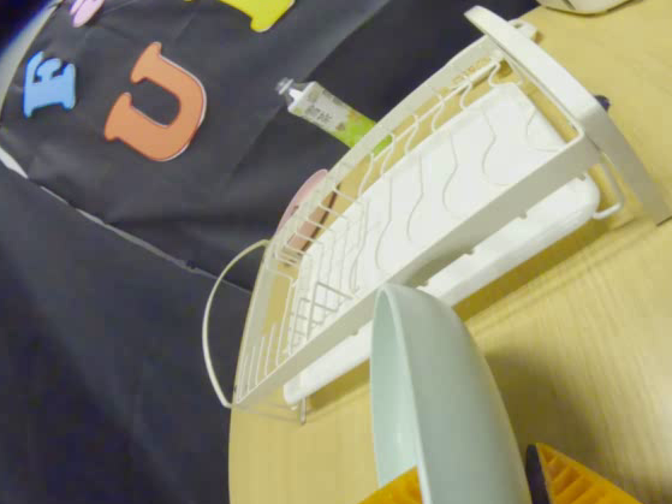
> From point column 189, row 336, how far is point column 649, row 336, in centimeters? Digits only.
108.5
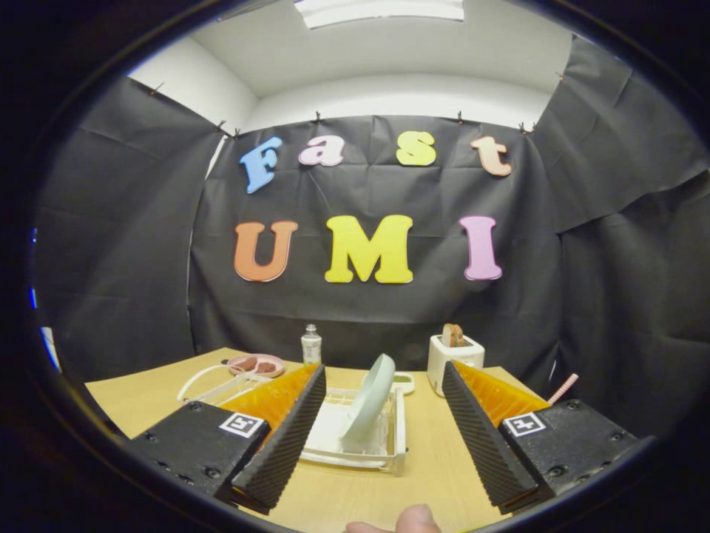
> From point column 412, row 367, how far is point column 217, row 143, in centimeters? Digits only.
169.0
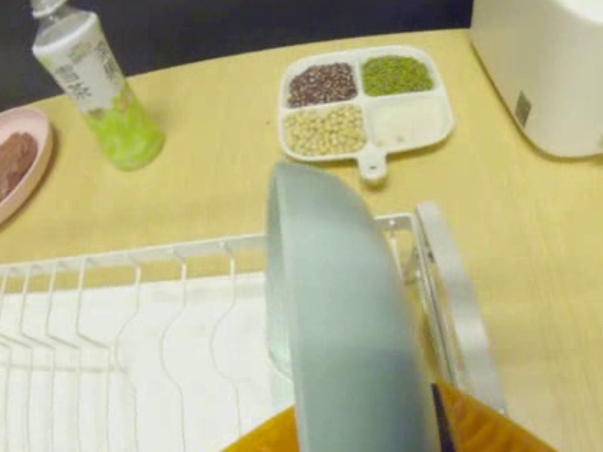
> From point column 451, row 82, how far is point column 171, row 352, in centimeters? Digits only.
42.8
